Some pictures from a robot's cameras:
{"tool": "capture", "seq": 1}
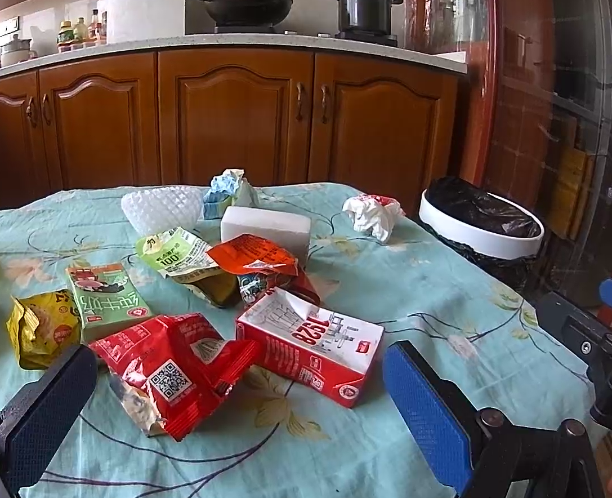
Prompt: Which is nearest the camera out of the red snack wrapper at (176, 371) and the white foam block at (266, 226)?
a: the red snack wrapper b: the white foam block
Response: a

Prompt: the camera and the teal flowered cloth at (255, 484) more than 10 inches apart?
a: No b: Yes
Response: a

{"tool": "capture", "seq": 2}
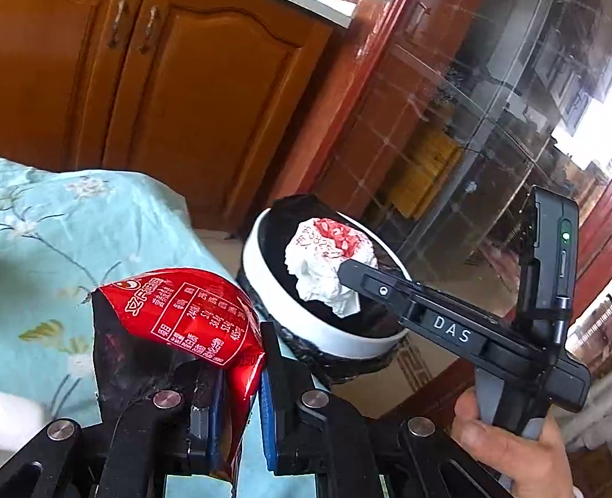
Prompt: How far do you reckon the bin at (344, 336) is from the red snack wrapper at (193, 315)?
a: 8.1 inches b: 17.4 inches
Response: a

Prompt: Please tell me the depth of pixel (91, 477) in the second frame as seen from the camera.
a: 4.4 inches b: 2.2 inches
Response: b

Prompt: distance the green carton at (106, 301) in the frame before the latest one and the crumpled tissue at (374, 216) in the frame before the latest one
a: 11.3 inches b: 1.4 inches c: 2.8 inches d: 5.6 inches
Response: a

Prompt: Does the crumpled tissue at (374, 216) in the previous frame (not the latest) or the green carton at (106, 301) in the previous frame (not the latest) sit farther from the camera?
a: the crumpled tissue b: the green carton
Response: a

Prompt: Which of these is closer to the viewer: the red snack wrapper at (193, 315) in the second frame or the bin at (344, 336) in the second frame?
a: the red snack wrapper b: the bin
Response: a

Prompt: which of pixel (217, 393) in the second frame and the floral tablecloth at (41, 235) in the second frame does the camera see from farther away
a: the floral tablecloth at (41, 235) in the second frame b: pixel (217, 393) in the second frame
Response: a

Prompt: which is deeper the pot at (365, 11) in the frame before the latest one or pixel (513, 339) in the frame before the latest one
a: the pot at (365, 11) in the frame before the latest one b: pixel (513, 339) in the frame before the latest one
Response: a

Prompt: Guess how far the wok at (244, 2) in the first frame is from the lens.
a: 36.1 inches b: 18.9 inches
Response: a

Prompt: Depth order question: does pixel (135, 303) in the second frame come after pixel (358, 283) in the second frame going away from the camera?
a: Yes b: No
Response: b

